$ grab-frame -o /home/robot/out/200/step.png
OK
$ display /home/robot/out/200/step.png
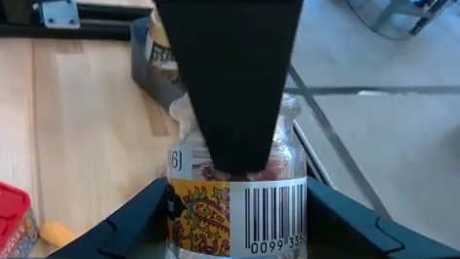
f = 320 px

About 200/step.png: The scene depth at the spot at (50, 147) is 0.37m.
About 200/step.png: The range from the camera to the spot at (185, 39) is 0.06m.
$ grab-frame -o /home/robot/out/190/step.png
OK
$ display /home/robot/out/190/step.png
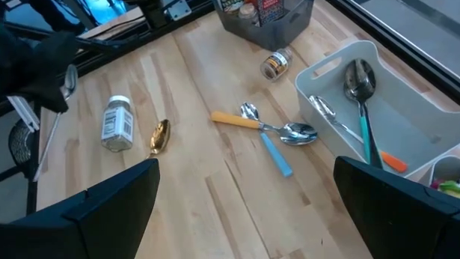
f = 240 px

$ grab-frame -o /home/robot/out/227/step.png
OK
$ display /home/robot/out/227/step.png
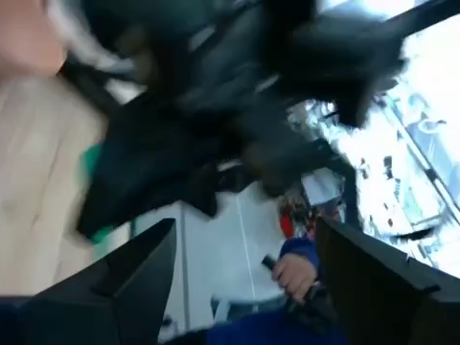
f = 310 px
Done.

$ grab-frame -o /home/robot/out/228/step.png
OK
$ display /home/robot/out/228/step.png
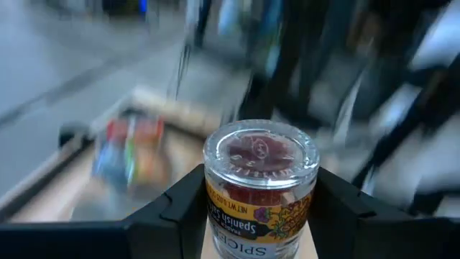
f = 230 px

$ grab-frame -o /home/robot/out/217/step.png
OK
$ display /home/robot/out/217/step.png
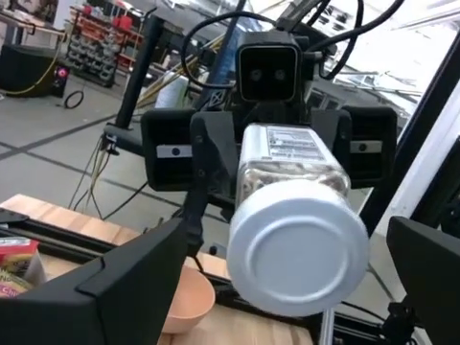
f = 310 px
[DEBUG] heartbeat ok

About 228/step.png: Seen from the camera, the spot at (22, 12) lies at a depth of 3.09m.
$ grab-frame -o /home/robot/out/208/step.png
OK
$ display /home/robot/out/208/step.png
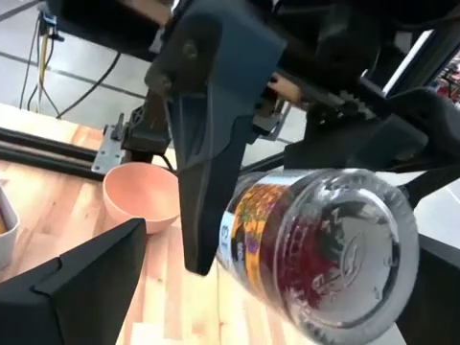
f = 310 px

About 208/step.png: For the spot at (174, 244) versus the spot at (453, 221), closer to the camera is the spot at (174, 244).
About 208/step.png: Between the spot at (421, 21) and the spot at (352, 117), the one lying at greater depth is the spot at (352, 117).
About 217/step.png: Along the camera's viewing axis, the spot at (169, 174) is 0.24m out.
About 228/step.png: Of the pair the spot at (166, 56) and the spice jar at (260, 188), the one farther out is the spot at (166, 56).
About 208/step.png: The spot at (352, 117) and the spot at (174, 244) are 0.49m apart.
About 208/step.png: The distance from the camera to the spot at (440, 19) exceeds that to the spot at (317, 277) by 0.04m.
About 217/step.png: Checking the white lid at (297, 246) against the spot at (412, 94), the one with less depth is the white lid at (297, 246).
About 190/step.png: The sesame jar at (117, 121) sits 0.46m from the camera.
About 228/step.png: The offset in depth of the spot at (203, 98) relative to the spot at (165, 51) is -1.12m.
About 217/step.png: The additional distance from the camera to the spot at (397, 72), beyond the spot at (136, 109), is 2.97m.
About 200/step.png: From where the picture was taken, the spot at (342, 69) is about 2.45m away.
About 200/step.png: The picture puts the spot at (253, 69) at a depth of 0.06m.
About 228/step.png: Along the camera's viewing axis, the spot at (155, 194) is 0.46m out.
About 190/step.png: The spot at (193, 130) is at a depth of 0.46m.
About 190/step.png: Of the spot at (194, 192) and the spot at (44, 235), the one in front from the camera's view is the spot at (44, 235).
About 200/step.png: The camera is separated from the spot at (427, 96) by 2.63m.
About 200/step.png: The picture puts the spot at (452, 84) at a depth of 2.92m.
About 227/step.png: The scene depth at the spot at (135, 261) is 0.07m.
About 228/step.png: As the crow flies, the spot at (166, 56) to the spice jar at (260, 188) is 3.65m.
